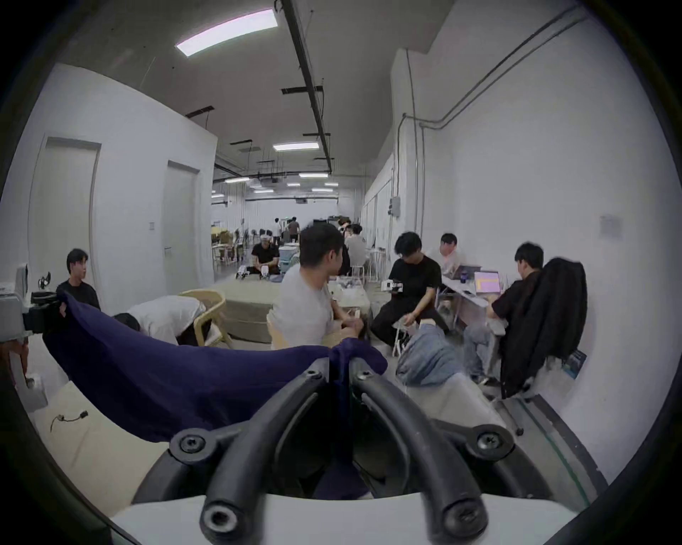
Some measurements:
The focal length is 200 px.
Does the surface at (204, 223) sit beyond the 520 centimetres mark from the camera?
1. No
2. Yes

1

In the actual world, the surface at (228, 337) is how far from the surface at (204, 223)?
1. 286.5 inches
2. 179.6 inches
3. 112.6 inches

3

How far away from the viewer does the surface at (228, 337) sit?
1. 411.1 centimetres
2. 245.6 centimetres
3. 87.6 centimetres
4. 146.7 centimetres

4

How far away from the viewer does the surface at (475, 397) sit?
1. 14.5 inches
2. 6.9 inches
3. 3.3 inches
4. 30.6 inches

1

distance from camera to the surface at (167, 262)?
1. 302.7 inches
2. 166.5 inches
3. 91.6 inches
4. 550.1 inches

3

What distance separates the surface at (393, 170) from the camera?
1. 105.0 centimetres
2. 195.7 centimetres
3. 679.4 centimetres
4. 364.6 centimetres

4

